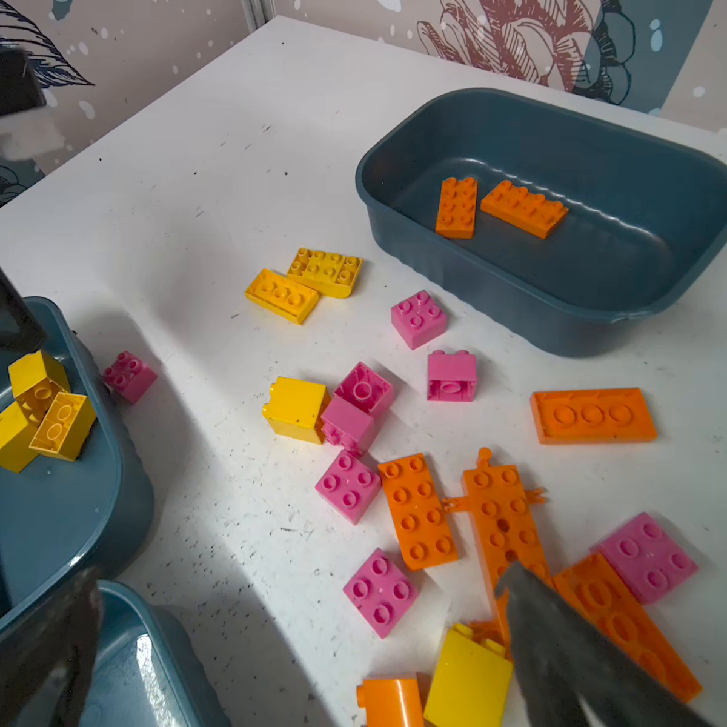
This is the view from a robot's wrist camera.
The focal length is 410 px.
Prompt: Which way along the image's horizontal axis does the orange brick at column 603, row 415 need to go to meet the pink square lego at column 381, row 592? Reply with left or right.
Response: Left.

Prompt: Which way, up or down in the image, would the pink square lego at column 381, row 592 have to slide to end up at the orange brick at column 603, row 415?
Response: Up.

Prompt: Would the fingertips end up short of the orange brick at column 603, row 415 if the gripper moved forward exactly 10 inches?
Response: No.

